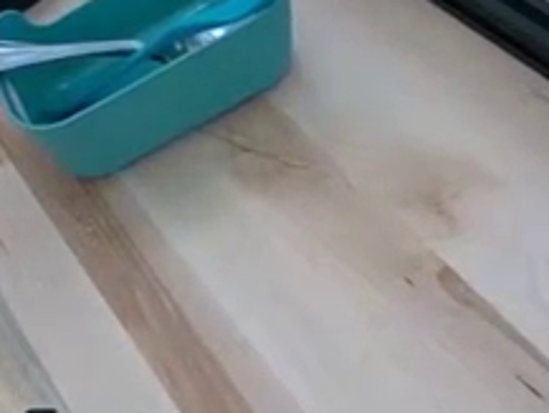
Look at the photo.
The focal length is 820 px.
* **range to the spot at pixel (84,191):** 0.444 m
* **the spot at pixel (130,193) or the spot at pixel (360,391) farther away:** The spot at pixel (130,193)
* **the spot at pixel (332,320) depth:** 0.375 m
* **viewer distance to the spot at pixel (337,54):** 0.459 m
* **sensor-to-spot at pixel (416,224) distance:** 0.395 m
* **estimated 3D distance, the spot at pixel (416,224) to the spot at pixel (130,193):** 0.145 m
